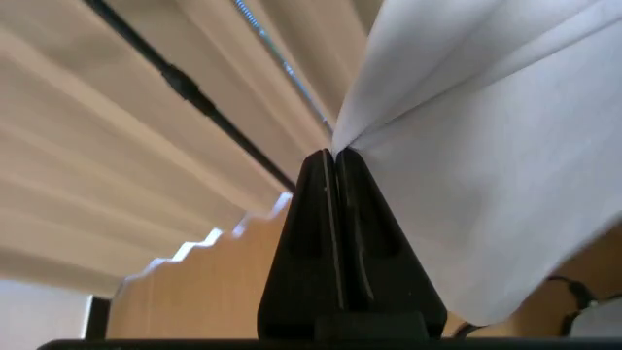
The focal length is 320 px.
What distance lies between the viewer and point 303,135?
3.033 feet

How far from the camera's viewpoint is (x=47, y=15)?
520mm

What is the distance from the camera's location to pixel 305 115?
85.6 centimetres

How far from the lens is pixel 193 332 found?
1.293 meters
